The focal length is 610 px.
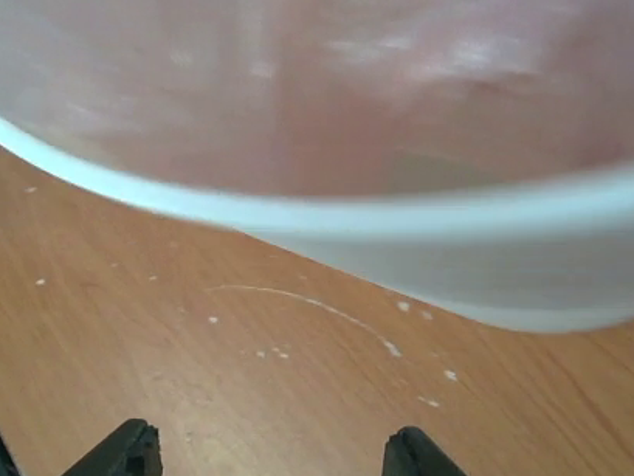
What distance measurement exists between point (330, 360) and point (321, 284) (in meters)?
0.045

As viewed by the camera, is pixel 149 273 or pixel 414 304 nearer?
pixel 414 304

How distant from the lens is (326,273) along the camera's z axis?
36.6 cm

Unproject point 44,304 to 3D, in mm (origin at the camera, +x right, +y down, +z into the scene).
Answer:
(-208, 51, 445)

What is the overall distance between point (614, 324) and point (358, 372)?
0.430 feet

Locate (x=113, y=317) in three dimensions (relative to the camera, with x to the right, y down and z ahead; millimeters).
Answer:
(-143, 56, 418)

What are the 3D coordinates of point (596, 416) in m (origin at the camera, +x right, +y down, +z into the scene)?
(0.132, 0.084, 0.296)

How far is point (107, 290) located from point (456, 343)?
0.245 metres

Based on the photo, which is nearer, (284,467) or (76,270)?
(284,467)

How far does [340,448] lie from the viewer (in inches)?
13.29

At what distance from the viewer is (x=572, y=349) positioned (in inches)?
12.06

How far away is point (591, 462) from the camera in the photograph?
29.2 centimetres

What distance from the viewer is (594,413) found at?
0.972 feet

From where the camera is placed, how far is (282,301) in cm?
37.2

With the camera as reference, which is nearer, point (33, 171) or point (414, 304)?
point (414, 304)

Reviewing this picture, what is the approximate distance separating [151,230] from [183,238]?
0.029 m

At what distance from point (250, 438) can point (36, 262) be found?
9.03 inches

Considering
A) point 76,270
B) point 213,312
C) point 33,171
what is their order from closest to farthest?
point 213,312
point 76,270
point 33,171

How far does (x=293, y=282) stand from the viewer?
0.372 m

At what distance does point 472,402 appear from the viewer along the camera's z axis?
318 millimetres

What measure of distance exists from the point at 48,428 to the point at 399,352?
25.9 cm

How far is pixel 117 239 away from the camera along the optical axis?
17.05 inches

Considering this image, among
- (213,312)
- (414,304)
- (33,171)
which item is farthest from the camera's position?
(33,171)
